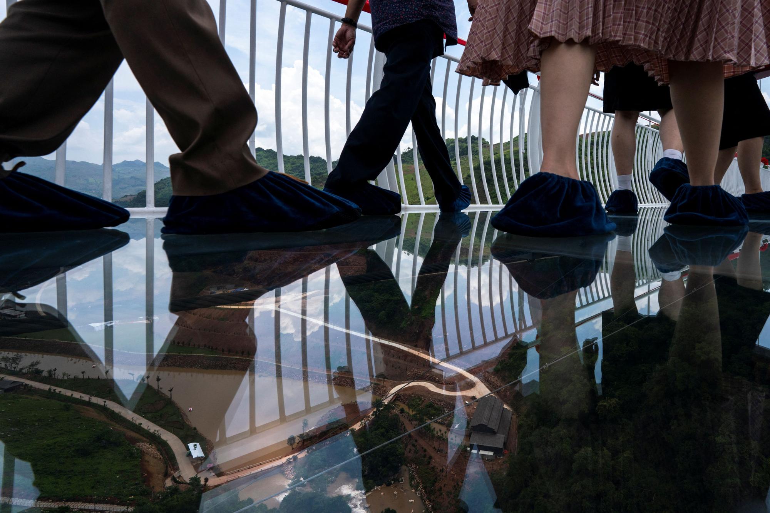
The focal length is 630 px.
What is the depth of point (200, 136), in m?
1.48
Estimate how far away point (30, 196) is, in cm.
162.8
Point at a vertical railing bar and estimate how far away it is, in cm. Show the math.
Location: (305, 99)
Endpoints: (305, 180), (308, 11)
Size in pixels = √((308 − 305)² + (180 − 11)²) = 169 px
Actual size ≈ 105.0 cm
Distance from the camera = focal length × actual size ÷ size in pixels = 630 × 105.0 ÷ 169 = 391.4 cm
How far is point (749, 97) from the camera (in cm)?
293.9
